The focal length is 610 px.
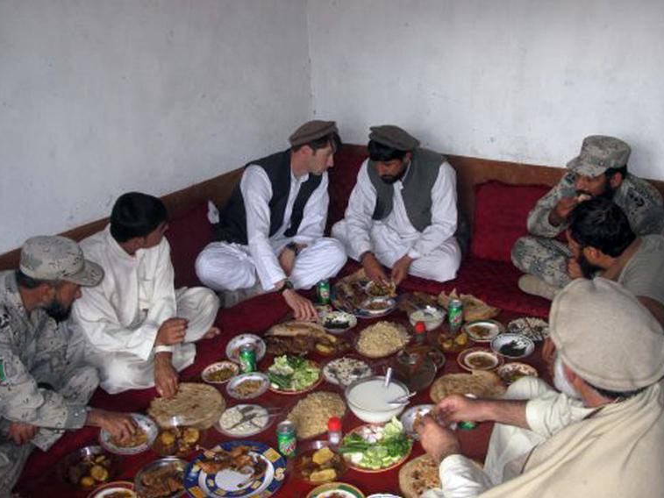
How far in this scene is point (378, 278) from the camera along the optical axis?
15.0 feet

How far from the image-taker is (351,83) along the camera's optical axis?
5.58m

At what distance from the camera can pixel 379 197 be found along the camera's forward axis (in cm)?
486

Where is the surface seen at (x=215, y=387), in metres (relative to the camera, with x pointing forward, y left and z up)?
(3.49, 0.67, -0.80)

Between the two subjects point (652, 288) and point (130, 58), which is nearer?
point (652, 288)

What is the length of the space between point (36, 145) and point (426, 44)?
123 inches

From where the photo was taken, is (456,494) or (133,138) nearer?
(456,494)

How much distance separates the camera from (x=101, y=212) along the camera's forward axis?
4.07 metres

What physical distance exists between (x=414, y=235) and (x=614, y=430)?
3200 mm

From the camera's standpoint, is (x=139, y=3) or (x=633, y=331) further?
(x=139, y=3)

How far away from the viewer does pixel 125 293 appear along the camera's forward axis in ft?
11.5

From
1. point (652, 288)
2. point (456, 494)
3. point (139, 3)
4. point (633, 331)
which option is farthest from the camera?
point (139, 3)

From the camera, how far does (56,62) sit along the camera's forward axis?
11.9ft

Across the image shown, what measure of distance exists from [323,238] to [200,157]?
1.17 meters

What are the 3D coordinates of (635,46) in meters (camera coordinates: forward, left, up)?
(4.23, -2.09, 1.40)

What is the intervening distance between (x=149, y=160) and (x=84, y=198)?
609mm

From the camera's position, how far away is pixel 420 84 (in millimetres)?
5186

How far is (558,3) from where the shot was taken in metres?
4.42

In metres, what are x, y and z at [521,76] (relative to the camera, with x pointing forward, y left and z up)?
(4.71, -1.46, 1.33)

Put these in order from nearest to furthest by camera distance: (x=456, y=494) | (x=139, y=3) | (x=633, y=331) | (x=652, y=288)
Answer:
(x=633, y=331)
(x=456, y=494)
(x=652, y=288)
(x=139, y=3)

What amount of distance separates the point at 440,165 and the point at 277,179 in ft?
4.08

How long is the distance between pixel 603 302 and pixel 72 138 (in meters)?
3.27

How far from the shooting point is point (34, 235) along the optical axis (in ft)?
12.1
